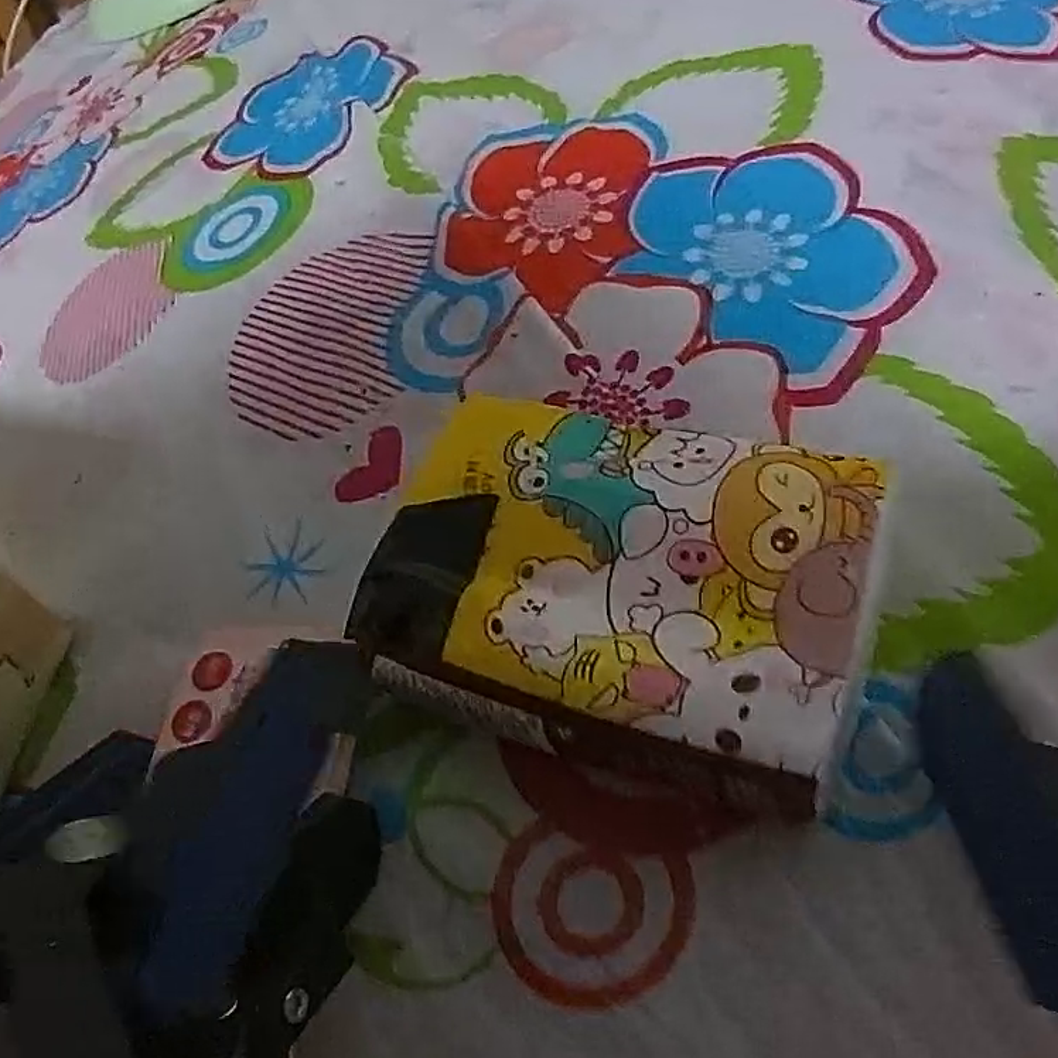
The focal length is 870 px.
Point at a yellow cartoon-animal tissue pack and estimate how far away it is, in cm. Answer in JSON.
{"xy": [586, 587], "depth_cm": 11.8}
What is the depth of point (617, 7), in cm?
26.6
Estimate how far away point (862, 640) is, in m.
0.108
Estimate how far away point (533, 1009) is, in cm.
10.6
